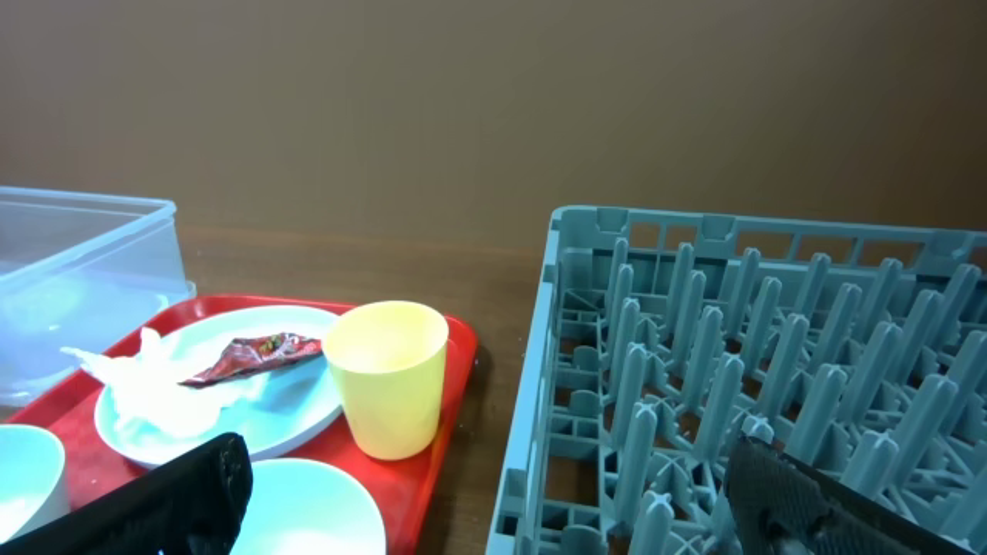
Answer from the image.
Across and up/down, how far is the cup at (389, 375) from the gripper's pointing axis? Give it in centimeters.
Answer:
5.7 centimeters left, 9.6 centimeters down
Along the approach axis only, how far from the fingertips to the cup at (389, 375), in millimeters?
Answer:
159 millimeters
